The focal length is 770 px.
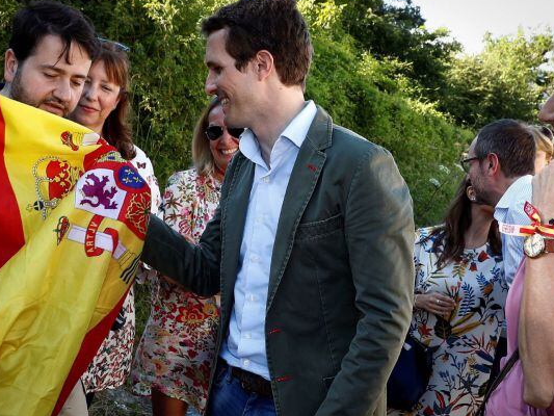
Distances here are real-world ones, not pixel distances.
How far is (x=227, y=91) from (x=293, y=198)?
501mm

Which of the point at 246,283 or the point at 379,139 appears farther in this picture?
the point at 379,139

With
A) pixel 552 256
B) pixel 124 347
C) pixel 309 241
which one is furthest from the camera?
pixel 124 347

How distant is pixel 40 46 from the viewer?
117 inches

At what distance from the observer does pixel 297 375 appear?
101 inches

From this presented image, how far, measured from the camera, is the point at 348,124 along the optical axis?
44.7 feet

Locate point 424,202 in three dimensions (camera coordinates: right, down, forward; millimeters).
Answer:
(2614, -99, 13915)

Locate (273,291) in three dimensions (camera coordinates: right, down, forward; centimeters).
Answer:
(-1, 28, 260)

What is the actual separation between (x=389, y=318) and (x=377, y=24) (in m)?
26.4

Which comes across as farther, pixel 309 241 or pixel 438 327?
pixel 438 327

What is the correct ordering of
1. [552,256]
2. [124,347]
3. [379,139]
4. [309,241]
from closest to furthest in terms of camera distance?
1. [552,256]
2. [309,241]
3. [124,347]
4. [379,139]

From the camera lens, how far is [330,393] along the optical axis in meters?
2.45

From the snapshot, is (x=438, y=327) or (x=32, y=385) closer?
(x=32, y=385)

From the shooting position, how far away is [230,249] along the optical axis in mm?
2865

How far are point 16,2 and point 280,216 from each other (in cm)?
493

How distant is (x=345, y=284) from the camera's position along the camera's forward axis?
2592 millimetres

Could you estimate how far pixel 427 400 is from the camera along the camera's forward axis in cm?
438

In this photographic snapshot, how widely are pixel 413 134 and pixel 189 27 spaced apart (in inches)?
363

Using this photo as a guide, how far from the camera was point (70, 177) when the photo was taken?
2.80 meters

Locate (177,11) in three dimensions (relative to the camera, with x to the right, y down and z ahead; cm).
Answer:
(-97, -191, 756)

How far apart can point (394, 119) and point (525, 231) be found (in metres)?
13.8

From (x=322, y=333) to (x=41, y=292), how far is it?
96 centimetres

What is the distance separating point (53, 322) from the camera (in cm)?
257
